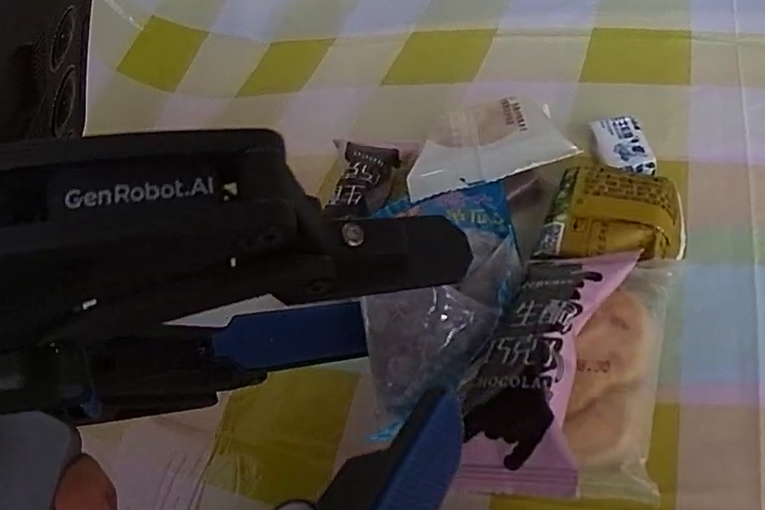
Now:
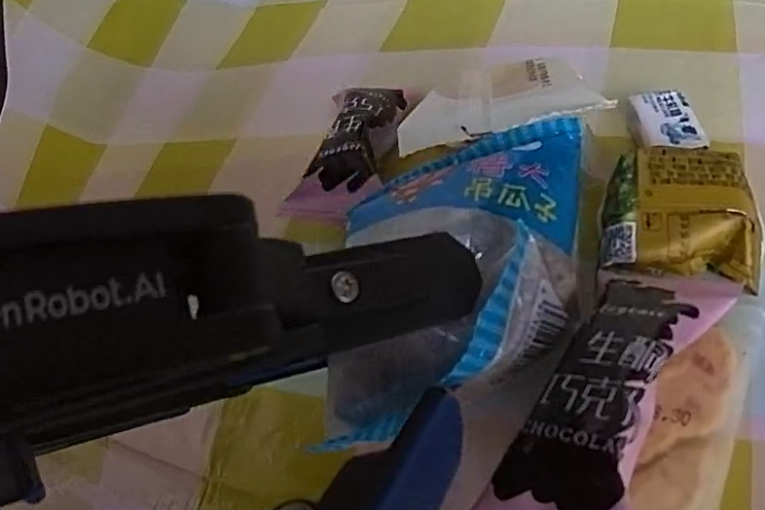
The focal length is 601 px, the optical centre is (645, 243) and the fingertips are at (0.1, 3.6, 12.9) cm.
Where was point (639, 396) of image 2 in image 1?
[558, 346]
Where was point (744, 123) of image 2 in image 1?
[688, 145]
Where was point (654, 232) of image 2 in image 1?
[578, 232]
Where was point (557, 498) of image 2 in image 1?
[503, 434]
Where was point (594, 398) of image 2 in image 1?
[521, 350]
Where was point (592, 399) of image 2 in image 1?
[520, 351]
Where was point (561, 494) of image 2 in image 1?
[506, 430]
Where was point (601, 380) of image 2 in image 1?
[527, 336]
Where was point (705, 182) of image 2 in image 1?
[630, 198]
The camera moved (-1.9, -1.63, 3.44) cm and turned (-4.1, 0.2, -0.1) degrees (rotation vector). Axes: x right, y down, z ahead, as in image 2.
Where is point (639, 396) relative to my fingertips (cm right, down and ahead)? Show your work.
Same point in image 1: (558, 346)
Lens distortion: small
Without the rotation = (558, 346) rotated by (4.1, -0.2, 0.1) degrees = (557, 302)
Disparity in y = 302 − 396 = -94 px
Pixels from centre = 302 − 243 = 59 px
Depth = (focal length × move down − pixels from centre × move ahead) / disparity = (601 × (-1.63) − 59 × 3.44) / (-94) = (-979.63 − 202.96) / (-94) = -1182.59 / (-94) = 12.6 cm
Right of the camera = (x − centre x) × depth / focal length = (639 − 645) × 12.6 / 601 = -0.1 cm
Down from the camera = (y − centre y) × depth / focal length = (396 − 243) × 12.6 / 601 = 3.2 cm
Offset = (right, down, depth) − fingertips = (-0.1, 3.2, 12.6) − (0.1, 3.6, 12.9) = (-0.2, -0.4, -0.3) cm
Between the fingers? yes
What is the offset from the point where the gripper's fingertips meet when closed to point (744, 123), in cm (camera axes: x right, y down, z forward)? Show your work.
Same point in image 1: (688, 145)
Lens distortion: small
Without the rotation = (688, 145) rotated by (4.1, -0.2, 0.1) degrees = (687, 100)
Disparity in x = 687 − 744 = -57 px
Pixels from centre = 687 − 645 = 42 px
Depth = (focal length × move right − pixels from centre × move ahead) / disparity = (601 × (-1.9) − 42 × 3.44) / (-57) = (-1141.9 − 144.48) / (-57) = -1286.38 / (-57) = 22.6 cm
Right of the camera = (x − centre x) × depth / focal length = (744 − 645) × 22.6 / 601 = 3.7 cm
Down from the camera = (y − centre y) × depth / focal length = (123 − 243) × 22.6 / 601 = -4.5 cm
Offset = (right, down, depth) − fingertips = (3.7, -4.5, 22.6) − (0.1, 3.6, 12.9) = (3.6, -8.1, 9.7) cm
Between the fingers? no
